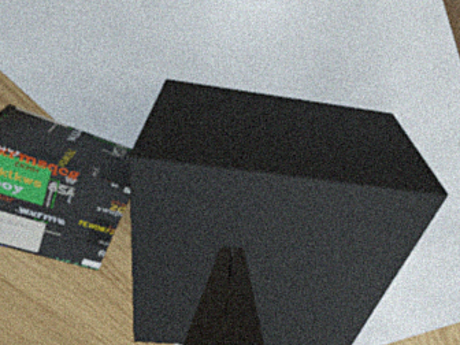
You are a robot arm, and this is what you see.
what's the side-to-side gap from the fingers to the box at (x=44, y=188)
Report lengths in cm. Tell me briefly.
Close to 14.3 centimetres left.

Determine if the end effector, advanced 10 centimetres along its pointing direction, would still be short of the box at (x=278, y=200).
No.

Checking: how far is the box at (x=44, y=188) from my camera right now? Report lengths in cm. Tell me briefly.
Maybe 24.4 centimetres.

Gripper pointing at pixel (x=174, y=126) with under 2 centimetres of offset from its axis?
No.

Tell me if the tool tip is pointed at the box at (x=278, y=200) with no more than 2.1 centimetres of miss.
No.

